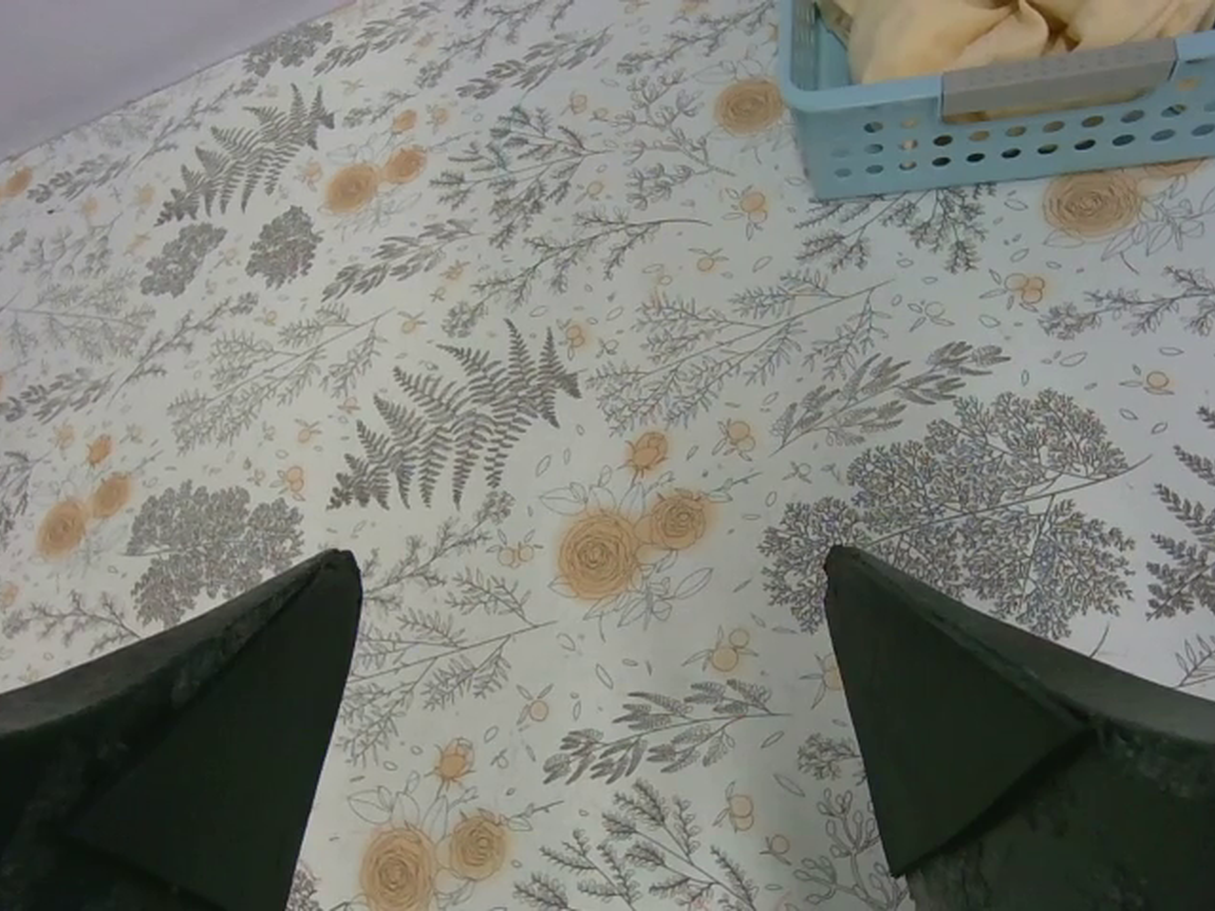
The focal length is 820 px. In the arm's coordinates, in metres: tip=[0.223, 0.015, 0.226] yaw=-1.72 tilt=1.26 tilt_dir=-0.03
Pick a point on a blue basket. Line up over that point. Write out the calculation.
Blue basket: at (1094, 124)
Where the gripper would land: (773, 689)
Gap right in the image ≈ 0.158 m
Gap up in the image ≈ 0.223 m
Image right, in the arm's axes = (cos(yaw), sin(yaw)) = (cos(-1.72), sin(-1.72)) = (-0.149, -0.989)
Image up, in the arm's axes = (-sin(yaw), cos(yaw)) = (0.989, -0.149)
Move = gap right × image right + gap up × image up = 0.158 × (-0.149, -0.989) + 0.223 × (0.989, -0.149) = (0.197, -0.189) m
Goal = tip + move = (0.223, 0.015) + (0.197, -0.189) = (0.420, -0.174) m
Distance to move = √(0.197² + (-0.189)²) = 0.273 m
Already lined up (within 0.02 m)? 0.273 ≥ 0.02, so no
